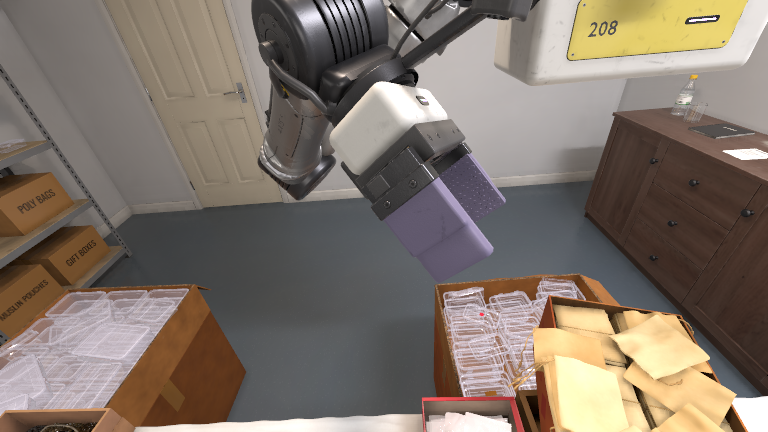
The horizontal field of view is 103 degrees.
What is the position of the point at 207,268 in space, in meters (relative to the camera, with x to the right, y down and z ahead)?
(-1.281, 0.381, 2.251)

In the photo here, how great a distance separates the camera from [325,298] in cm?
192.4

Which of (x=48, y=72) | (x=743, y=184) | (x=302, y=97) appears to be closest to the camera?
(x=302, y=97)

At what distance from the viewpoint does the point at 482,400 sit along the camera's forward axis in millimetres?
586

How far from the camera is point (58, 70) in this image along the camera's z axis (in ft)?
7.58

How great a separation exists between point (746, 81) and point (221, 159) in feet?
11.42

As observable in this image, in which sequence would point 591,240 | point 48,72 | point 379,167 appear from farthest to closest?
point 48,72, point 591,240, point 379,167

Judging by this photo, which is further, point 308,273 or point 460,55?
point 460,55

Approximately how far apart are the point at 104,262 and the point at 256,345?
4.878 ft

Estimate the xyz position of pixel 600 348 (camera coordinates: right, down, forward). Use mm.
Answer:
(338, 207, 484)

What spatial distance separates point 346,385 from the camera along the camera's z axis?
4.809 ft

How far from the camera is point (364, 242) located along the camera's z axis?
235.7 centimetres

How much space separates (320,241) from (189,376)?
1.33 meters

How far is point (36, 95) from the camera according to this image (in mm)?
2265

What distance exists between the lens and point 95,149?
265.5 centimetres

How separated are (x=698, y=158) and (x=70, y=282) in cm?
367.1

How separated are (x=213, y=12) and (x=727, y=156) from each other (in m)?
3.01

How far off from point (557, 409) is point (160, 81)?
3.04m

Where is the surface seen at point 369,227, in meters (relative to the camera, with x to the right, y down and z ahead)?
(-0.118, 0.093, 2.514)

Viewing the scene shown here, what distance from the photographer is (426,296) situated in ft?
6.15

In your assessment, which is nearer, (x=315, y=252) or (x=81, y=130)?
(x=315, y=252)

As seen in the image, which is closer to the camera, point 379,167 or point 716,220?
point 379,167

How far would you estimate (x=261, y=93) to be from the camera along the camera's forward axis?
95.09 inches
